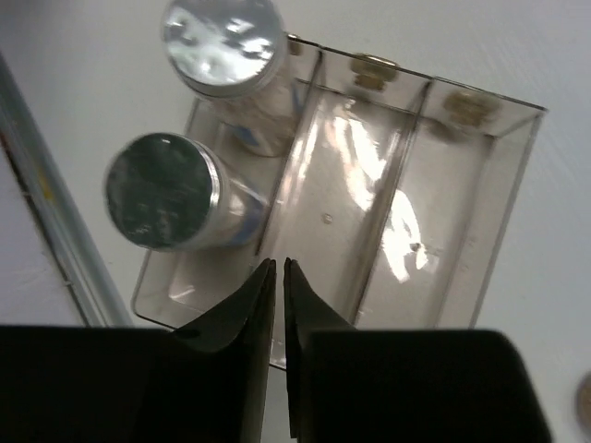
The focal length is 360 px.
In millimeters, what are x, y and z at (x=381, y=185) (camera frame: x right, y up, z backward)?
(74, 36, -312)

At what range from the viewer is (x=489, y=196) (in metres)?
0.30

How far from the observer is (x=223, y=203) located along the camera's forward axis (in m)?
0.18

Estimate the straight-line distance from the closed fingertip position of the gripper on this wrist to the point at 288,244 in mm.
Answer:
168

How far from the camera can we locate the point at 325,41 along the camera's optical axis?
320 mm

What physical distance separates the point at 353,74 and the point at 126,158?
186 millimetres

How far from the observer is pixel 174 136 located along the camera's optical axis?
0.561 feet

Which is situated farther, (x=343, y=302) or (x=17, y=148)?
(x=17, y=148)

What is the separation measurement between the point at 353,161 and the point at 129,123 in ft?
0.68

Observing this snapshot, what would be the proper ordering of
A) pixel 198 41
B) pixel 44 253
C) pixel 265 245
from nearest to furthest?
pixel 198 41 < pixel 265 245 < pixel 44 253

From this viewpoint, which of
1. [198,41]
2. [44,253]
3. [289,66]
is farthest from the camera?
[44,253]

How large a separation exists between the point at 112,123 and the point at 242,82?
21.9cm

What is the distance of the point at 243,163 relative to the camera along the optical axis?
0.32m

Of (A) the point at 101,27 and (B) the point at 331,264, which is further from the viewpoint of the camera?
(A) the point at 101,27

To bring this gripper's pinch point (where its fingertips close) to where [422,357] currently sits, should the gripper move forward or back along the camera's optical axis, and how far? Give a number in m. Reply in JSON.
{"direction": "back", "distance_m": 0.117}

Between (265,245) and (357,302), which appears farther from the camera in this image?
(357,302)

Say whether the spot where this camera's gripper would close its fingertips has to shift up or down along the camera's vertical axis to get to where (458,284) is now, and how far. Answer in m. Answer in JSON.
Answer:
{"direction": "down", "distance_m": 0.032}

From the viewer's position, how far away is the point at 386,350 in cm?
3.3

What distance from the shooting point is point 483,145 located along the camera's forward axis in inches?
12.06

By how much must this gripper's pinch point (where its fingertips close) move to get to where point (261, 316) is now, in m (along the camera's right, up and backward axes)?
(-0.002, -0.005, 0.062)

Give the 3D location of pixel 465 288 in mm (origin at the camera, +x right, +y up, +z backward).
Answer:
(144, -52, -305)

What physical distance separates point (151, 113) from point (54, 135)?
9.8 centimetres

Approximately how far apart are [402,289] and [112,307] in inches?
10.27

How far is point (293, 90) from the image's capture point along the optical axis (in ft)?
0.78

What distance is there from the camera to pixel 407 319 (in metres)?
0.31

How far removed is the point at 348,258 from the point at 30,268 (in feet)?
0.95

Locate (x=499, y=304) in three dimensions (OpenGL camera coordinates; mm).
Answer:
(171, -65, -302)
